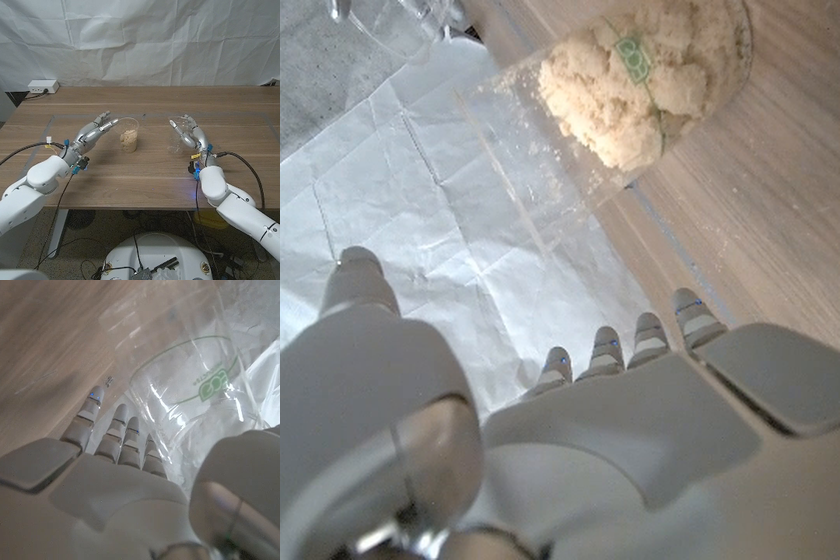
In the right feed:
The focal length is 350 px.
From the viewpoint of this photo, the surface at x=595, y=221 is 0.69 m away.
The estimated depth of the surface at x=509, y=229 from the camera is 0.71 m.
The surface at x=722, y=310 is at a depth of 0.36 m.
Judging by eye, the sugar cup at x=642, y=81 is 0.16 m from the camera.
Going straight from the sugar cup at x=642, y=81 to the surface at x=722, y=310 covers 0.26 m.
The distance of the surface at x=543, y=36 from the surface at x=758, y=70 is about 0.33 m.
